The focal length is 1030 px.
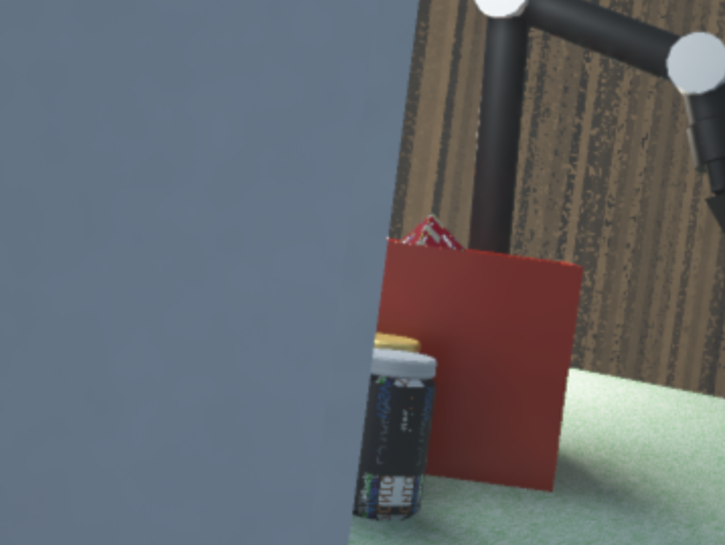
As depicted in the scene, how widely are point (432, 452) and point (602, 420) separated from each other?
1.758 feet

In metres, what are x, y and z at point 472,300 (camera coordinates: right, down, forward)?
(0.106, 0.027, 0.984)

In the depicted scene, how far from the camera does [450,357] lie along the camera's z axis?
0.988 metres

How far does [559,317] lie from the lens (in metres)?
0.974

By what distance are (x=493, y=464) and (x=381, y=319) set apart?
17.7 centimetres

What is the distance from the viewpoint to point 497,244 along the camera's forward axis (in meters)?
1.329

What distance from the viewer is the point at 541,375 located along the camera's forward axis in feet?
3.208

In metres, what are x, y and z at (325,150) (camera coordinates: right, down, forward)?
(-0.011, -0.036, 0.310)

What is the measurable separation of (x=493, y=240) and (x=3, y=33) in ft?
3.183

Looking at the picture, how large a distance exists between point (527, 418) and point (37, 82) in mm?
682

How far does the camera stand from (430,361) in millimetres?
828

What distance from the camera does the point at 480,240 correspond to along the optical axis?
4.369 ft

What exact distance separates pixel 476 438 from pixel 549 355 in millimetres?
107

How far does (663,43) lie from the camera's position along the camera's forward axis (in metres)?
1.248

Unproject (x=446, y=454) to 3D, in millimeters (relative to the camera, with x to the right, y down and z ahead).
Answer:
(81, 176, 991)

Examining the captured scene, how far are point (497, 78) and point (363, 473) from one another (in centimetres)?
67.5

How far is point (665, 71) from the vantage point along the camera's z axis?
4.117 ft

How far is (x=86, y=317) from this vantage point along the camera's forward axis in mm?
372
